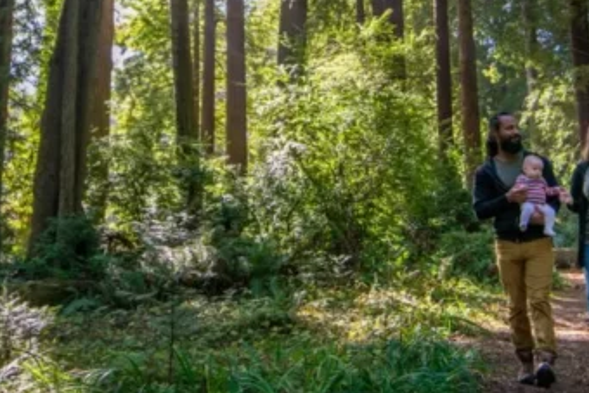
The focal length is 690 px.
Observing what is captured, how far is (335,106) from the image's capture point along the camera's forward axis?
9.27 metres

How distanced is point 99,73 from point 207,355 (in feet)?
36.8

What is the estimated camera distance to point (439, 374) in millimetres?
4240

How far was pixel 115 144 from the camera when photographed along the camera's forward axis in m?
12.2

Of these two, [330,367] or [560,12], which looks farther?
[560,12]

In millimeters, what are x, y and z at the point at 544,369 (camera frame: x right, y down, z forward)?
(1715, 1185, 4663)

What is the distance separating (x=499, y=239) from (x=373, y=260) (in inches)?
165

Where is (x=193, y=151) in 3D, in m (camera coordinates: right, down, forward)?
(-1.71, -0.81, 12.31)

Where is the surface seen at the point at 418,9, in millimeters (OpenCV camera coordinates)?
(4422, -6695, 23823)

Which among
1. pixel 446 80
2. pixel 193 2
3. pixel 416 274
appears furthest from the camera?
pixel 193 2

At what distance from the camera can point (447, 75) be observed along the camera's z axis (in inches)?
627

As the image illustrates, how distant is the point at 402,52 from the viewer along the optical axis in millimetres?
10710

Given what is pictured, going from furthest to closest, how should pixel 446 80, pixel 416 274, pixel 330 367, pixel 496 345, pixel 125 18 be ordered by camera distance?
pixel 125 18
pixel 446 80
pixel 416 274
pixel 496 345
pixel 330 367

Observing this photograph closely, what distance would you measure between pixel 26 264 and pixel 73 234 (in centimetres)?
61

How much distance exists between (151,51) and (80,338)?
17.0 meters

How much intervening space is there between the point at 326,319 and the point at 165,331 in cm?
153

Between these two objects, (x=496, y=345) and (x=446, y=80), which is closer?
(x=496, y=345)

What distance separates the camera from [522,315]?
4.85 meters

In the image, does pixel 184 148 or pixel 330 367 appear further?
pixel 184 148

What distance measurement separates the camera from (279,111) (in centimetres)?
967

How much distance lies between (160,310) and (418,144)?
4.29 metres

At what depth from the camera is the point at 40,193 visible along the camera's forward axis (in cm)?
1024

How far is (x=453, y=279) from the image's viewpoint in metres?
8.91
